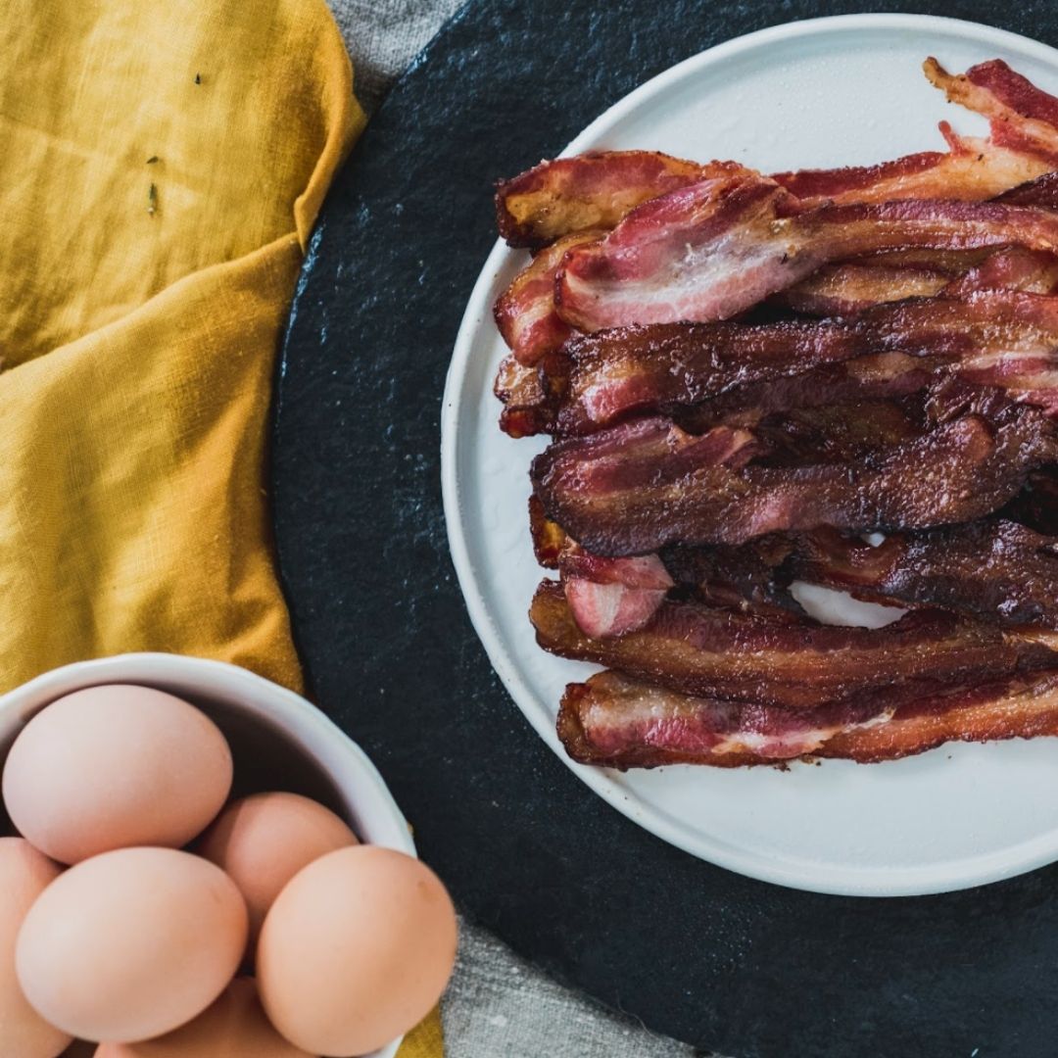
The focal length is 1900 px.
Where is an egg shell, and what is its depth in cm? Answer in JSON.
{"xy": [130, 943], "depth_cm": 45.0}
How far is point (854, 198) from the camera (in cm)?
54.8
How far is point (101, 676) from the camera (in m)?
0.493
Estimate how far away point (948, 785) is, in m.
0.571
